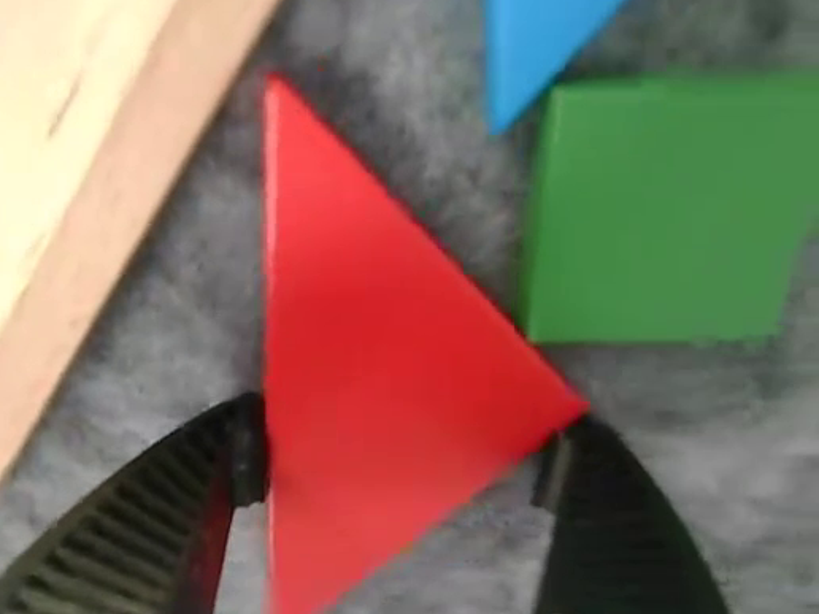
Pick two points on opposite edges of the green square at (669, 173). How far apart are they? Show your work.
Actual span ~ 3.6 cm
Edge pixels: (669, 75), (669, 341)
Span in pixels = 341 - 75 = 266 px
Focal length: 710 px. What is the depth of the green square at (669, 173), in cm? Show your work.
Distance = focal length * actual span / span in pixels = 710 * 3.6 / 266 = 9.6 cm
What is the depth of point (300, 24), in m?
0.090
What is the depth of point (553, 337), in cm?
10.0
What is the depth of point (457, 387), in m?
0.106
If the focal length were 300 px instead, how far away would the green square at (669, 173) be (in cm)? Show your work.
Distance = focal length * actual span / span in pixels = 300 * 3.6 / 266 = 4.1 cm
